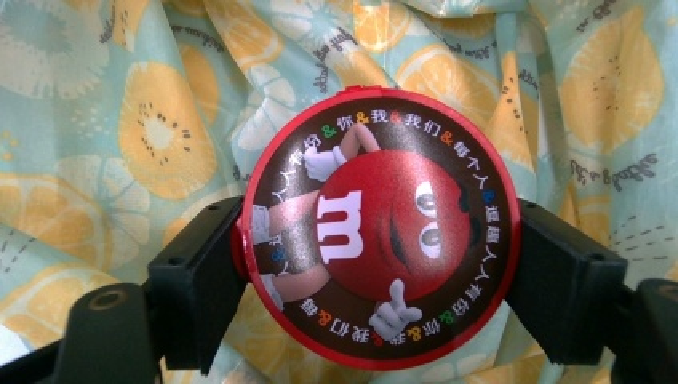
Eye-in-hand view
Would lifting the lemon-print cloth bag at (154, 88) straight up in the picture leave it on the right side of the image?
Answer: no
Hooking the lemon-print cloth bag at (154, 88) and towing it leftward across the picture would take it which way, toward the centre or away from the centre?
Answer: away from the centre
